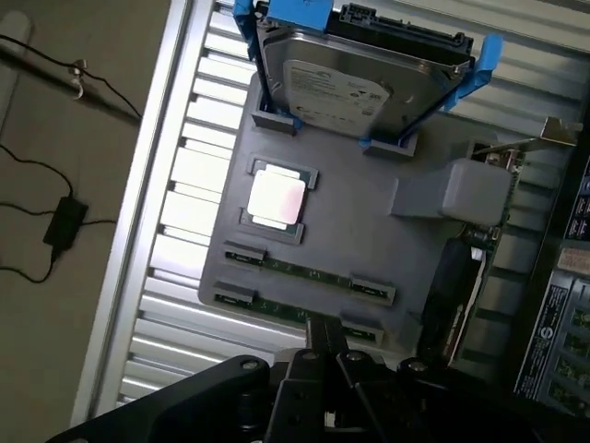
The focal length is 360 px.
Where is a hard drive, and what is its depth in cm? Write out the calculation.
Location: (367, 77)
Opposite edges: (257, 44), (450, 96)
Size in pixels = sqrt((450 - 257)^2 + (96 - 44)^2) = 200 px
Real size: about 10.3 cm
Distance = focal length * real size / size in pixels = 360 * 10.3 / 200 = 18.5 cm
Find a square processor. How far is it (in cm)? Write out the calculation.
Location: (277, 193)
Opposite edges: (252, 191), (302, 204)
Size in pixels = sqrt((302 - 252)^2 + (204 - 191)^2) = 52 px
Real size: about 4.2 cm
Distance = focal length * real size / size in pixels = 360 * 4.2 / 52 = 29.1 cm
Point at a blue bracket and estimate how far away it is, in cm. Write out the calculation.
Location: (310, 14)
Opposite edges: (267, 16), (328, 16)
Size in pixels = 328 - 267 = 61 px
Real size: about 2.6 cm
Distance = focal length * real size / size in pixels = 360 * 2.6 / 61 = 15.3 cm
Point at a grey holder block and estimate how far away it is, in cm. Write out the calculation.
Location: (466, 191)
Opposite edges: (448, 218), (455, 159)
Size in pixels = sqrt((455 - 448)^2 + (218 - 159)^2) = 59 px
Real size: about 2.9 cm
Distance = focal length * real size / size in pixels = 360 * 2.9 / 59 = 17.7 cm
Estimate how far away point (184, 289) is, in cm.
32.3
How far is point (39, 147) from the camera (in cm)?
116.4
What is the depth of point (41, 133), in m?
1.162
